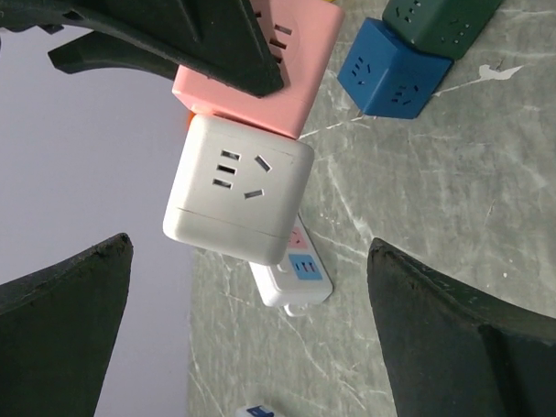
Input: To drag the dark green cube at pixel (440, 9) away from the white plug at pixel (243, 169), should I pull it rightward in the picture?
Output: yes
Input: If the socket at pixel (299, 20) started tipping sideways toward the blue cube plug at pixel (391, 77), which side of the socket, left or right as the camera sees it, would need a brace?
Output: right
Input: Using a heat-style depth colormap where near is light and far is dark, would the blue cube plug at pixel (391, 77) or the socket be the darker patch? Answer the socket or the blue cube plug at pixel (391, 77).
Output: the blue cube plug
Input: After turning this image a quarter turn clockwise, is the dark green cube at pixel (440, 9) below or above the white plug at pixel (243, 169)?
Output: below
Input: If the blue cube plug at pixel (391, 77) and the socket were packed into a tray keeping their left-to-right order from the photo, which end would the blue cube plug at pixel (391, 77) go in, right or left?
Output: right
